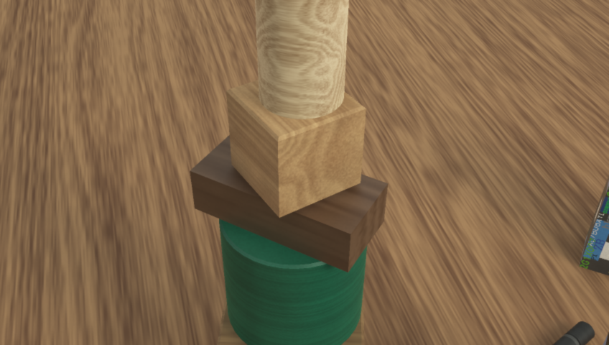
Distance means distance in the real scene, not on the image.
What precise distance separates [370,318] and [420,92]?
0.744 feet

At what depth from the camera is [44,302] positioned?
1.244 feet

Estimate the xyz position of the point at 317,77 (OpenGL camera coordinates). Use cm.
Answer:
(0.4, 2.9, -21.4)

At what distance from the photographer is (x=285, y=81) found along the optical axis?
21.5 cm

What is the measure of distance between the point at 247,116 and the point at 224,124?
282 millimetres

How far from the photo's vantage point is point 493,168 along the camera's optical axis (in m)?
0.471

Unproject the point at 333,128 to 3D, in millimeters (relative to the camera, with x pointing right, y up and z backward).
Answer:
(9, 14, -226)

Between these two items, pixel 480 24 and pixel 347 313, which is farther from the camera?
pixel 480 24

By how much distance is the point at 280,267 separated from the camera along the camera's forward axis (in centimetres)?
24.5

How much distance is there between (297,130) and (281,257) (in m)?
0.053

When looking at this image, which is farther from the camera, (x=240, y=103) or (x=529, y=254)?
(x=529, y=254)

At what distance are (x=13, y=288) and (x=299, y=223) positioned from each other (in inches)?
8.68

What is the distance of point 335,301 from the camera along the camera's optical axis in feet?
0.865

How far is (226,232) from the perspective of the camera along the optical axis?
258mm

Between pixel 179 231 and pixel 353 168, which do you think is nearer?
pixel 353 168

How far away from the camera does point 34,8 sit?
64.7 cm

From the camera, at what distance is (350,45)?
1.963 ft
